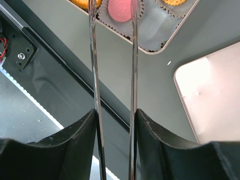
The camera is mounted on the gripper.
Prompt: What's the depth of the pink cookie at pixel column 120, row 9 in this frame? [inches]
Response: around 9 inches

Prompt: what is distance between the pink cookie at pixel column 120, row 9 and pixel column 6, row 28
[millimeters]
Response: around 244 millimeters

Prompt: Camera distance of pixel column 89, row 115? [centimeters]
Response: around 12 centimeters

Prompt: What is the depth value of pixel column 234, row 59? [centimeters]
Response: around 23 centimeters

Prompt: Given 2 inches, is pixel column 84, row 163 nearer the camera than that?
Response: no

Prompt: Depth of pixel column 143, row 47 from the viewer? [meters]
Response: around 0.23 meters

